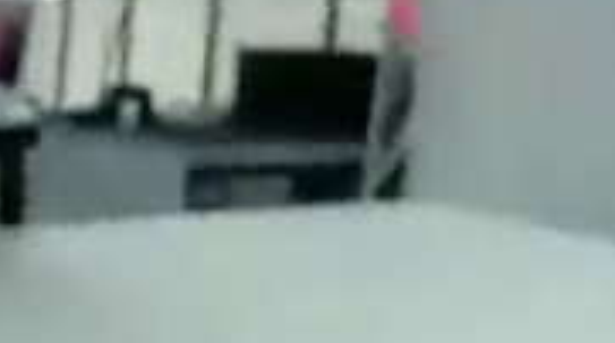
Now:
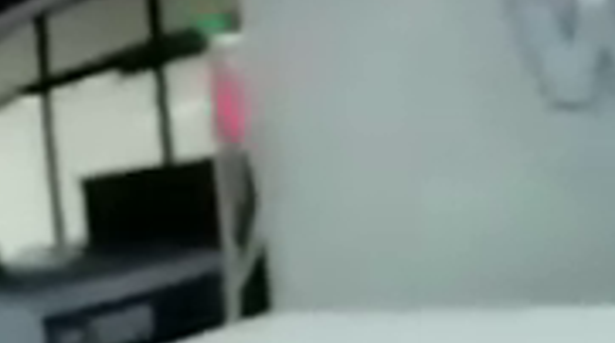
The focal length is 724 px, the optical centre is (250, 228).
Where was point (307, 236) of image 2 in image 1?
[454, 149]
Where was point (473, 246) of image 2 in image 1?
[605, 198]
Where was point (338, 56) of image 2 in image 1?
out of view
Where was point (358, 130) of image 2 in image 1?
[522, 60]
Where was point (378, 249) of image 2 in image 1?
[516, 178]
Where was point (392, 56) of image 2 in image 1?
out of view
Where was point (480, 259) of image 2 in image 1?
[608, 213]
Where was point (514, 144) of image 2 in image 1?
out of view
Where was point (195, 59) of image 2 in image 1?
out of view
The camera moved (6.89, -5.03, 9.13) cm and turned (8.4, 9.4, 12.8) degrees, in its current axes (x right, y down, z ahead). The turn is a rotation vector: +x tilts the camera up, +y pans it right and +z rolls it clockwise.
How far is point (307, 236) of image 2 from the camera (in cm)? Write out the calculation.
Match in image 1: (454, 149)
Lens distortion: too large to triangulate
Depth ~ 288.7 cm
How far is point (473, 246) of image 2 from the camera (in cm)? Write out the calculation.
Match in image 1: (605, 198)
Lens distortion: too large to triangulate
Depth ~ 261.8 cm
